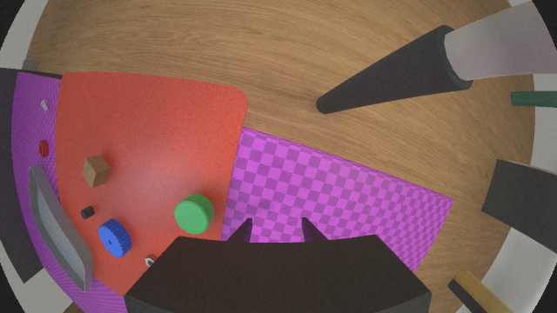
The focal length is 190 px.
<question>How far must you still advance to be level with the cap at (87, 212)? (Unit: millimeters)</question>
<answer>23 millimeters</answer>
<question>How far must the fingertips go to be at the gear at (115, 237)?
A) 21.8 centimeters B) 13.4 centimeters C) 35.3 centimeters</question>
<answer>A</answer>
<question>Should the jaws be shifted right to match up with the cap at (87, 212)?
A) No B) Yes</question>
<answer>A</answer>
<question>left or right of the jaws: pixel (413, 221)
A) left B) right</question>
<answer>B</answer>
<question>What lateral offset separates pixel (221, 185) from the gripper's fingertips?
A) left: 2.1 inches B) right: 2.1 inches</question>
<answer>A</answer>
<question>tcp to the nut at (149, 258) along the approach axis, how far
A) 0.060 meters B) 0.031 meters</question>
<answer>B</answer>
